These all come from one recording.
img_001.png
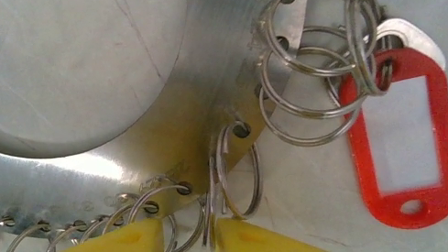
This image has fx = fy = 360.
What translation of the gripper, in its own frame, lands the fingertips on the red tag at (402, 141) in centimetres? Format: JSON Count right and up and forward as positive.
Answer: {"right_cm": 5.4, "up_cm": 2.4, "forward_cm": 0.8}
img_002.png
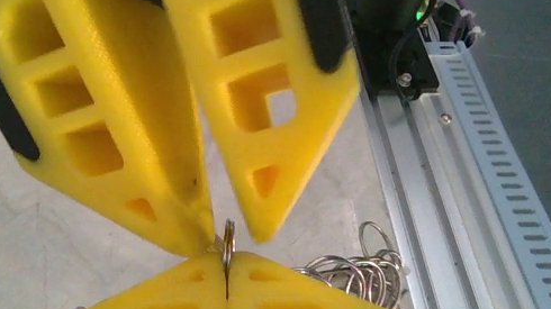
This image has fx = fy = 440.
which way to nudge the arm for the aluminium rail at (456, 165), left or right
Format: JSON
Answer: {"estimate": "right"}
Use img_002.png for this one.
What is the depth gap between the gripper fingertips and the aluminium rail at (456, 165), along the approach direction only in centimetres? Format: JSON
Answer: {"estimate_cm": 25.2}
